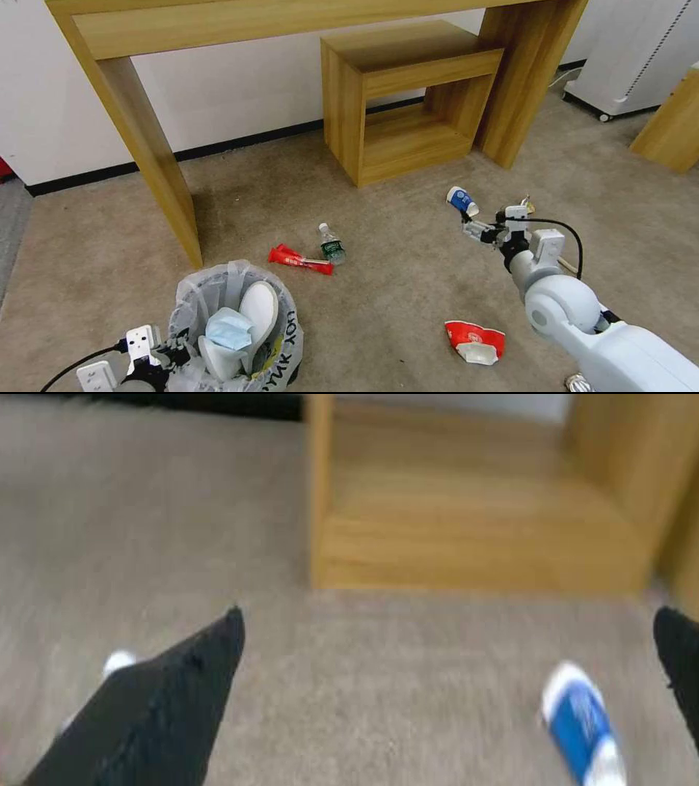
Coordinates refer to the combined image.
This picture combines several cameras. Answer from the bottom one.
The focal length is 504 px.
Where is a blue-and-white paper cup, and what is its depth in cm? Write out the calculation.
Location: (585, 745)
Edges: (556, 745), (611, 725)
Size in pixels = √((611 - 556)² + (745 - 725)²) = 59 px
Real size ≈ 6.9 cm
Depth = focal length · real size / size in pixels = 504 · 6.9 / 59 = 58.9 cm
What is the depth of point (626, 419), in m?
0.874
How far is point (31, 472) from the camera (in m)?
0.844
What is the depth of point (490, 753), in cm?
60.7
